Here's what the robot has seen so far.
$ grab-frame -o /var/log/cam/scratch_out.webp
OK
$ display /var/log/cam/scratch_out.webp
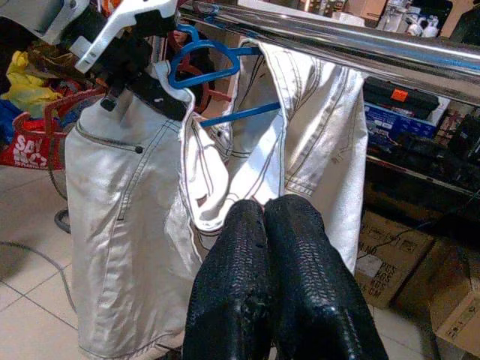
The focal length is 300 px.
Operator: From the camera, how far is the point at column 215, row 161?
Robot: 14.5 inches
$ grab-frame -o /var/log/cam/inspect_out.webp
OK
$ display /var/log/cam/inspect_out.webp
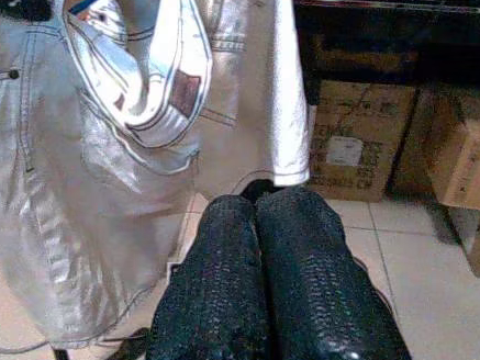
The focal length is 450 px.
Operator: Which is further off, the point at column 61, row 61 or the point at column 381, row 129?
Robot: the point at column 381, row 129
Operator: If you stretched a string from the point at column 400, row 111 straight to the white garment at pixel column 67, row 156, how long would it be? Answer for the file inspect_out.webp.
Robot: 40.2 inches
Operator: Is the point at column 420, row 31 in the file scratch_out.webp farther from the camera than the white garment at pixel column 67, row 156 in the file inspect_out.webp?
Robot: yep
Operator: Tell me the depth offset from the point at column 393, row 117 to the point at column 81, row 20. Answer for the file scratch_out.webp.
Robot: -29.9 inches
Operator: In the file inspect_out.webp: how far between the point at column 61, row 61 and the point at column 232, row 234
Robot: 13.7 inches
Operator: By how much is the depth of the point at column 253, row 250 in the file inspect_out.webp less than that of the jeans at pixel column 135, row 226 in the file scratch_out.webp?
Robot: 14.7 inches
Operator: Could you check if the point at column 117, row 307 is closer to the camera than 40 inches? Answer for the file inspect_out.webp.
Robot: yep
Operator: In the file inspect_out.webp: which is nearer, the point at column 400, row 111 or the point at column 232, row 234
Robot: the point at column 232, row 234
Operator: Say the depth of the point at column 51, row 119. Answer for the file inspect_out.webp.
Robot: 15.1 inches
